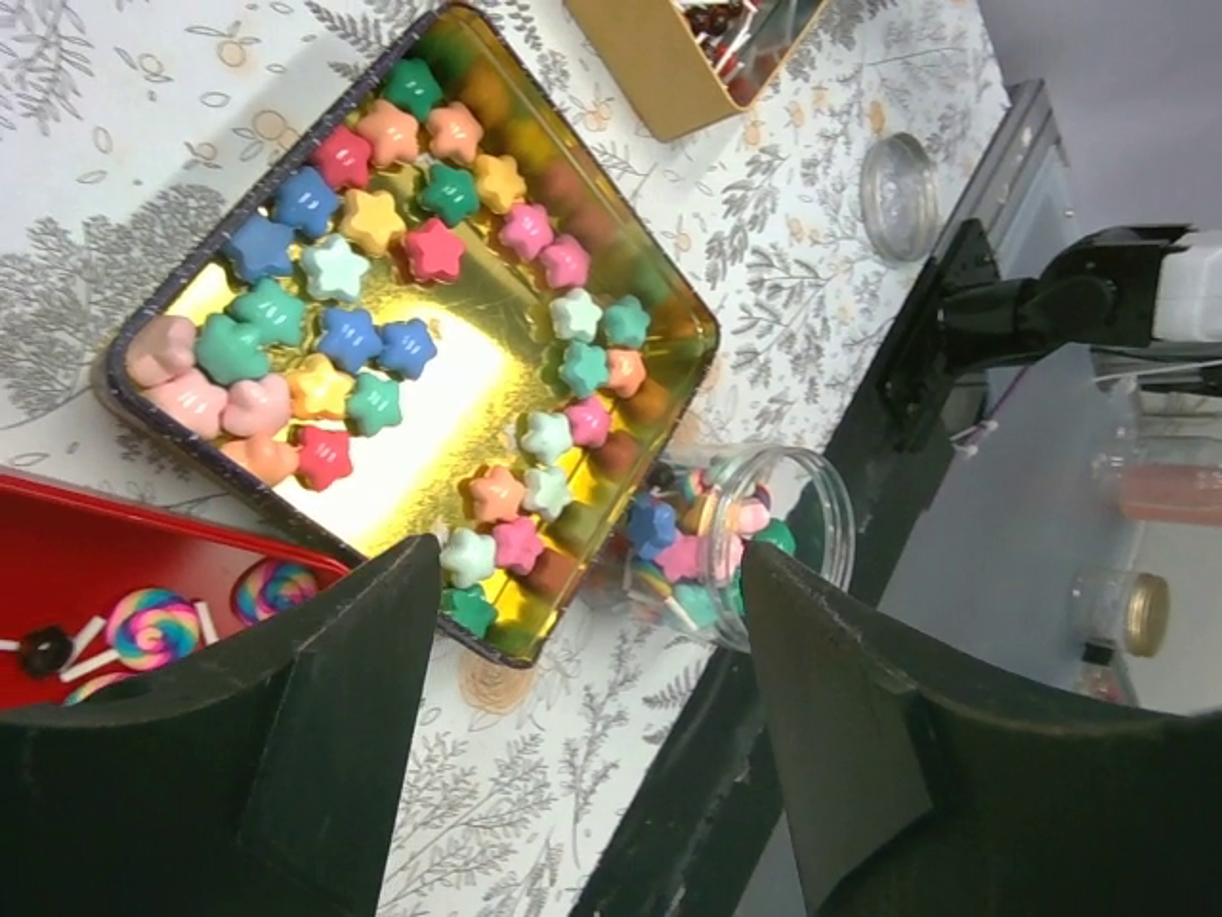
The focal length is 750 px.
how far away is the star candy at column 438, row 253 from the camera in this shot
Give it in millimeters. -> approximately 281 millimeters
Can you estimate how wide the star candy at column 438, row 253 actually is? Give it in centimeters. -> approximately 2 centimeters
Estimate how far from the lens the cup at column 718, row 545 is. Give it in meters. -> approximately 0.29 meters
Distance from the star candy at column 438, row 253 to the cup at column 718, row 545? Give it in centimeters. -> approximately 15 centimeters
